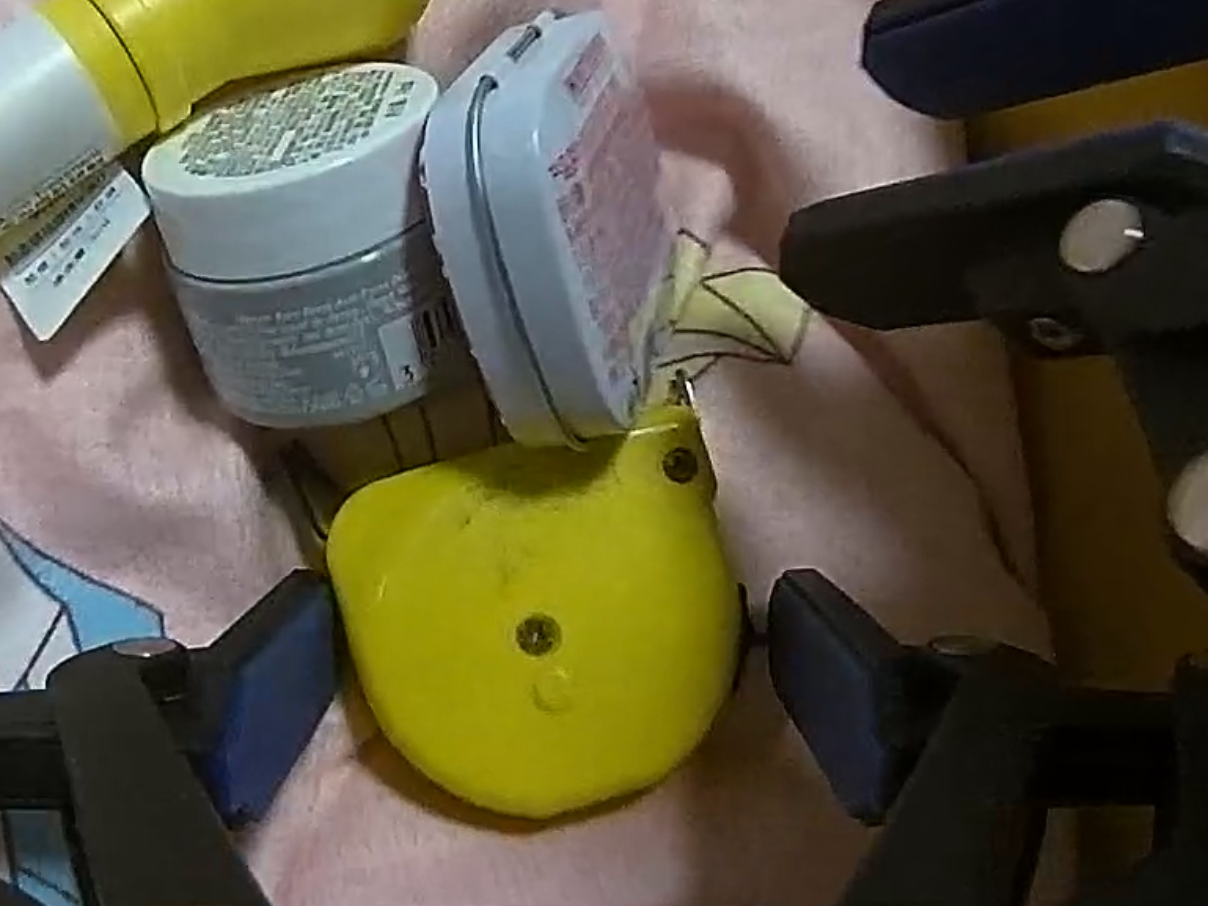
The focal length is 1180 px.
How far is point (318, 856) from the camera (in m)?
0.136
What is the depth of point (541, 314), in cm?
12.7
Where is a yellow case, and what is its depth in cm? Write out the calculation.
Location: (536, 605)
Edge pixels: (359, 676), (730, 575)
Size in pixels = √((730 − 359)² + (676 − 575)²) = 385 px
Real size ≈ 4.9 cm
Depth = focal length × real size / size in pixels = 1180 × 4.9 / 385 = 15.0 cm
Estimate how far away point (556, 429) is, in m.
0.136
